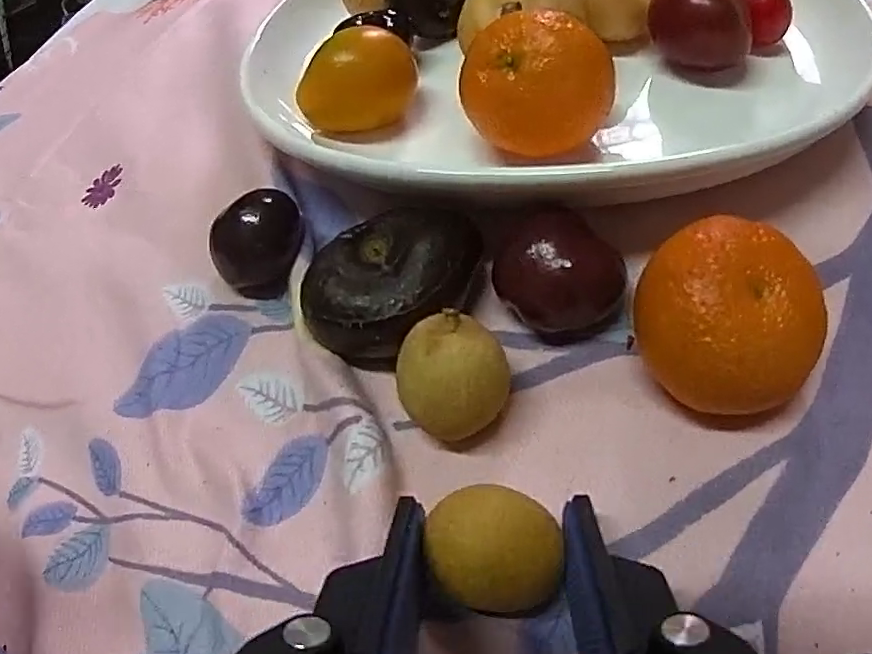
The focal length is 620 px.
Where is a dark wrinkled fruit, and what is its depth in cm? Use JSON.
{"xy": [408, 264], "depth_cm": 15.1}
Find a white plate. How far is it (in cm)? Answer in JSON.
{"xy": [675, 133], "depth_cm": 18.8}
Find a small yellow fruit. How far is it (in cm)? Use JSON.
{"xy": [492, 544], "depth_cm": 10.9}
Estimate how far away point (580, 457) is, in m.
0.14
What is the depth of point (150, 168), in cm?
23.8
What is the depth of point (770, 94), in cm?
19.2
